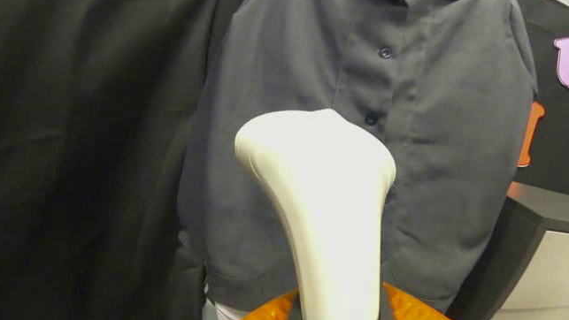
Am I right that the garment steamer at pixel (326,240) is closer to the camera than the buttoned shirt at pixel (379,107), or not?
A: No
B: Yes
Answer: B
Which one is closer up, the point at (280,313) or the point at (277,286)?
A: the point at (280,313)
B: the point at (277,286)
Answer: A
Who's closer to the camera, the point at (416,289) or the point at (140,22)?
A: the point at (416,289)
B: the point at (140,22)
Answer: A
Tell me the distance between the camera and the point at (482,201).
A: 328 mm
B: 171 mm
Answer: A
How far away does the point at (412,247) sit from the point where this was shot?
A: 166 mm
B: 350 mm
Answer: B
The point at (172,318) — depth?
A: 607 mm
B: 1116 mm
Answer: B
